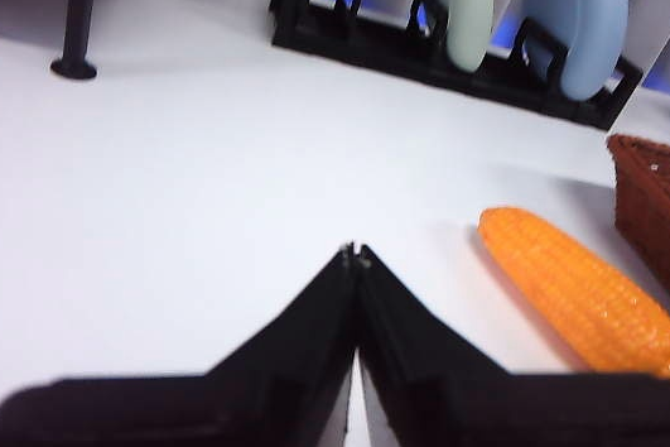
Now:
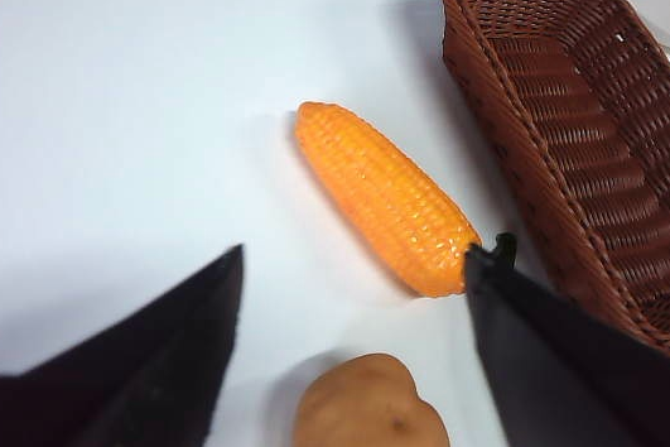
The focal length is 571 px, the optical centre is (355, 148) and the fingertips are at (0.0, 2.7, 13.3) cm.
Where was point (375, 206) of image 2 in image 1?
[562, 283]
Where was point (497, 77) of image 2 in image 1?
out of view
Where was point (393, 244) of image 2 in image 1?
[582, 320]
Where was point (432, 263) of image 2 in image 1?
[630, 337]
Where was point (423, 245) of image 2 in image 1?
[617, 319]
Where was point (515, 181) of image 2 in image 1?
out of view
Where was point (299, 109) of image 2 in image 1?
[481, 214]
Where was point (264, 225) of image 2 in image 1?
[445, 294]
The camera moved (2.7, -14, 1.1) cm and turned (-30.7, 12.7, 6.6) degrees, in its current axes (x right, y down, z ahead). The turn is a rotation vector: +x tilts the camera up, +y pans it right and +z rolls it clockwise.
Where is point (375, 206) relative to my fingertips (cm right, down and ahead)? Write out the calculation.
In image 1: (562, 283)
Lens distortion: small
Corrected for the turn = (562, 283) rotated by (30.7, -12.7, -6.6) degrees = (425, -48)
Shift in y = -48 - 206 = -254 px
Pixels from centre = -48 - 148 = -196 px
Depth = (focal length * move down - pixels from centre * move ahead) / shift = (571 * (-14) - (-196) * 1.1) / (-254) = (-7994 - (-215.6)) / (-254) = -7778.4 / (-254) = 30.6 cm
Right of the camera = (x - centre x) * depth / focal length = (375 - 355) * 30.6 / 571 = 1.1 cm
Down from the camera = (y - centre y) * depth / focal length = (206 - 148) * 30.6 / 571 = 3.1 cm
Offset = (right, down, depth) - fingertips = (1.1, 3.1, 30.6) - (0.0, 2.7, 13.3) = (1.1, 0.4, 17.3) cm
If I closed now, would that point be between the fingertips? no
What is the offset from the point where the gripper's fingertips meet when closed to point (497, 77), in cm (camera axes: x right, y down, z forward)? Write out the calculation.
In image 1: out of view, so can't triangulate
Estimated depth ~ 34.9 cm
Right of the camera = (x - centre x) * depth / focal length = (497 - 355) * 34.9 / 571 = 8.7 cm
Down from the camera = (y - centre y) * depth / focal length = (77 - 148) * 34.9 / 571 = -4.3 cm
Offset = (right, down, depth) - fingertips = (8.7, -4.3, 34.9) - (0.0, 2.7, 13.3) = (8.7, -7.0, 21.6) cm
If I closed now, would that point be between the fingertips? no
